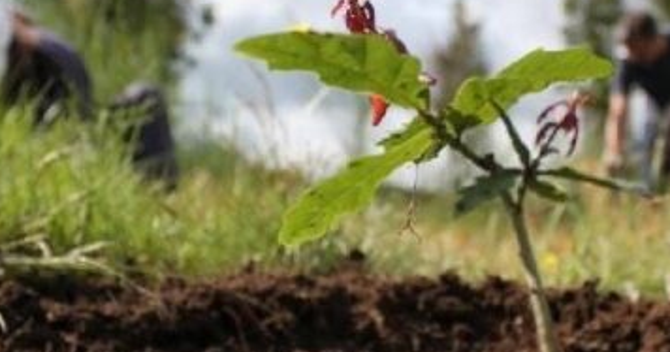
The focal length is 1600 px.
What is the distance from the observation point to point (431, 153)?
1.43 meters

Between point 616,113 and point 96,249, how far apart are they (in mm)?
5215

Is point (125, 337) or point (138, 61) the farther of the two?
point (138, 61)

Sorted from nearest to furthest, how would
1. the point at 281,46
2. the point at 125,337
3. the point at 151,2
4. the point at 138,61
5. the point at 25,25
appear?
the point at 281,46 < the point at 125,337 < the point at 25,25 < the point at 138,61 < the point at 151,2

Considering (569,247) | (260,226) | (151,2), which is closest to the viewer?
(260,226)

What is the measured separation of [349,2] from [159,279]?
1.48 metres

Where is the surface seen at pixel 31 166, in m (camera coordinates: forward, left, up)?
(3.35, 0.63, 0.02)

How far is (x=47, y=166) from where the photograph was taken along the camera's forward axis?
3374 mm

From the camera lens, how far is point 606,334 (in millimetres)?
2498

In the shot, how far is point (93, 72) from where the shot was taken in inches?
298

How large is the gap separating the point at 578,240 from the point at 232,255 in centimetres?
126

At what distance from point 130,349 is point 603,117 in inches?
549

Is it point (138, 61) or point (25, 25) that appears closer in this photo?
point (25, 25)

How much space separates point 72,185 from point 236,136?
1426 millimetres

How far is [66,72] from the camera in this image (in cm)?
564

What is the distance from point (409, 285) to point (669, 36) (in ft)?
17.6

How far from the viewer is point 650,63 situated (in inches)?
307

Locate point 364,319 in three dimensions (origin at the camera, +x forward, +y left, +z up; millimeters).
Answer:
(2716, -50, -243)

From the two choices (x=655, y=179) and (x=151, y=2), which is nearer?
(x=655, y=179)

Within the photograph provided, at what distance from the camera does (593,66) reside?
1.36 m

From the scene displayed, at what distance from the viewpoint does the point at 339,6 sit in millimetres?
1483

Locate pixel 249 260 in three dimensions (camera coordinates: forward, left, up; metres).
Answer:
(3.15, 0.17, -0.17)

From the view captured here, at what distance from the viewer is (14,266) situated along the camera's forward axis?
2.83m
